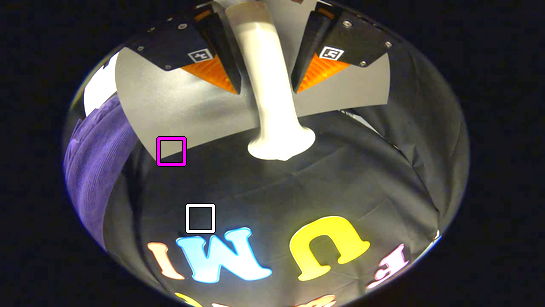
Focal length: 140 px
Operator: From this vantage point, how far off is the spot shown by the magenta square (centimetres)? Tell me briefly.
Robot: Approximately 16.3 cm.
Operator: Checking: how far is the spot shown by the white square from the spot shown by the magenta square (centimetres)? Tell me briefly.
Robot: Looks like 49.0 cm.
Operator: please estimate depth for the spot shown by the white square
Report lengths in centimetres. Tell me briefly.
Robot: Close to 47.5 cm.
